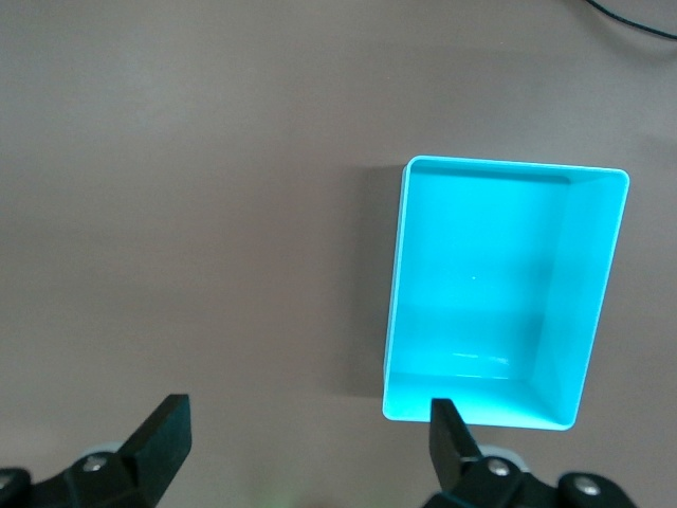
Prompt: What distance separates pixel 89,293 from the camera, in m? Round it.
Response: It's about 0.58 metres away.

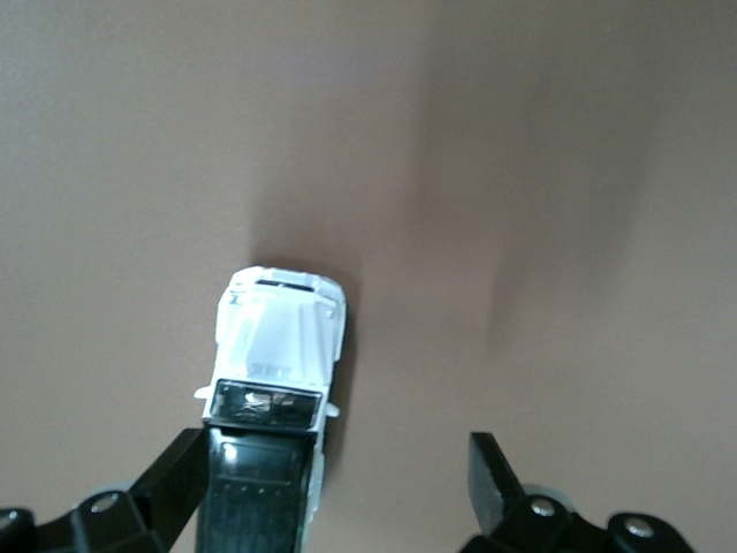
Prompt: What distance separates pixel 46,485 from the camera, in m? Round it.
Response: It's about 0.23 metres away.

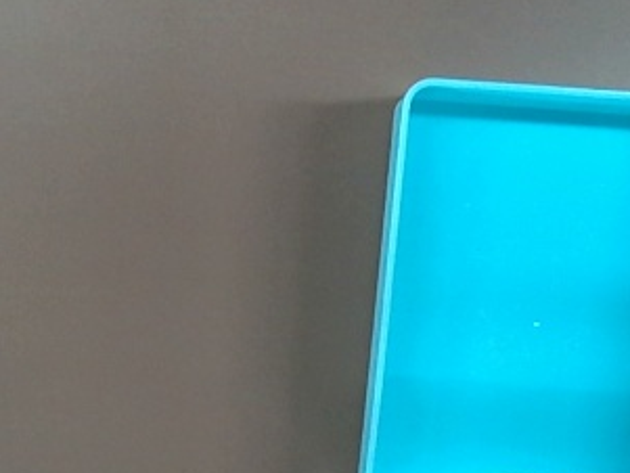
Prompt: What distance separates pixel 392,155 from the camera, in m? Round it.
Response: It's about 0.53 metres away.

